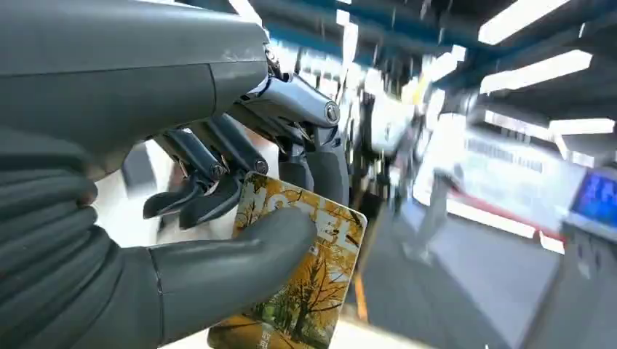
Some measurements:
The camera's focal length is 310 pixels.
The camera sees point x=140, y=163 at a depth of 45.1 centimetres.
